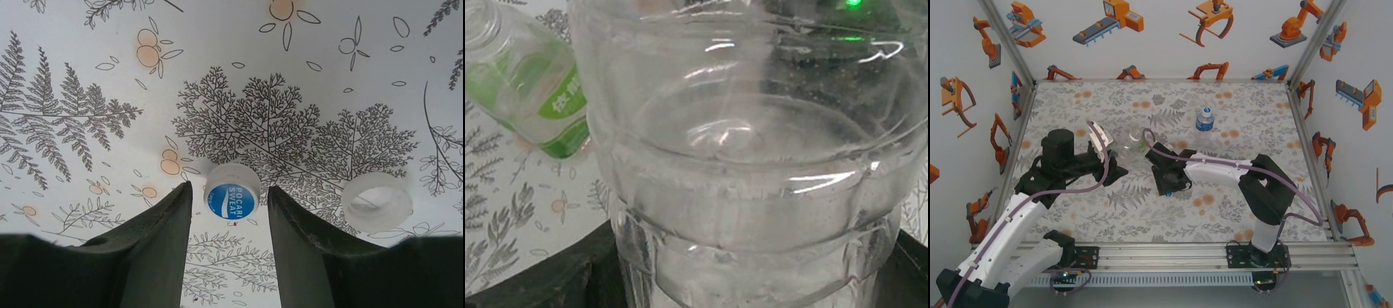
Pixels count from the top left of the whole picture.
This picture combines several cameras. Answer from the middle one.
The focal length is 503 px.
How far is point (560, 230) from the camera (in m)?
0.359
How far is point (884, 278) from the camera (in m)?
0.114
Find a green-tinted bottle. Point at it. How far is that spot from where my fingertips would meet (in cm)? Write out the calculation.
Where the fingertips would meet: at (753, 216), depth ≈ 14.9 cm
Green-tinted bottle: at (518, 69), depth ≈ 26.0 cm
Ahead = object depth - fingertip depth = 26.0 - 14.9 = 11.1 cm
Right of the fingertips ≈ -12.2 cm
Down from the fingertips ≈ -6.2 cm
Straight-line distance = √(ahead² + right² + down²) = √(11.1² + (-12.2)² + (-6.2)²) = 17.6 cm
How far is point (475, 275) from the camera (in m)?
0.350
